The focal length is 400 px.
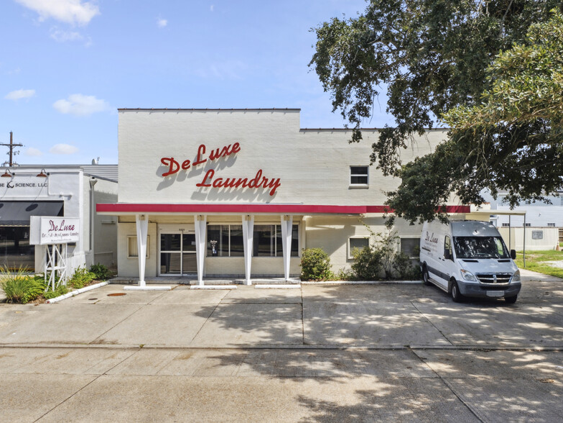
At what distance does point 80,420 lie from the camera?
5.46 m

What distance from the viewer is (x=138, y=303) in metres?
13.3

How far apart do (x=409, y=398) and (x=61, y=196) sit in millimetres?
16990

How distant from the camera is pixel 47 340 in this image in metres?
9.60

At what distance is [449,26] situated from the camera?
33.6 feet

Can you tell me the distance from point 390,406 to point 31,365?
6.86m

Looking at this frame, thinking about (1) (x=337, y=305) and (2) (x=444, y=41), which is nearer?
(2) (x=444, y=41)

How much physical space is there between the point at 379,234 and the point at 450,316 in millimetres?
6463

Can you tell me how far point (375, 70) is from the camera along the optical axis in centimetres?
1304

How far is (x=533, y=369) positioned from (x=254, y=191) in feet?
41.0

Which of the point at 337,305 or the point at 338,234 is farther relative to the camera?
the point at 338,234

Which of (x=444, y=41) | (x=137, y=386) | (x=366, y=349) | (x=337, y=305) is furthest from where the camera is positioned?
(x=337, y=305)

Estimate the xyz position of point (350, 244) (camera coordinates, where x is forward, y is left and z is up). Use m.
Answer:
(17.52, -3.07, -1.46)

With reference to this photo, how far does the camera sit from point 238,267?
58.5ft

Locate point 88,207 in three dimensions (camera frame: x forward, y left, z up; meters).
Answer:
(18.32, 8.77, 0.18)

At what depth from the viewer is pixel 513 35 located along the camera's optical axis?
382 inches

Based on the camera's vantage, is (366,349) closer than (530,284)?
Yes

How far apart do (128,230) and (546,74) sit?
1625cm

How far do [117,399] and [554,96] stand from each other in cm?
862

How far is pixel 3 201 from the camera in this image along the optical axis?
1813cm

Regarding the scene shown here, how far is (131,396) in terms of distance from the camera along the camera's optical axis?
6.23 m

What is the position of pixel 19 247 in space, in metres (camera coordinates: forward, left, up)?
(18.39, 11.89, -1.65)

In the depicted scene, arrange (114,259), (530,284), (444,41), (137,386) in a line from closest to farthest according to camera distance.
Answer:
1. (137,386)
2. (444,41)
3. (530,284)
4. (114,259)
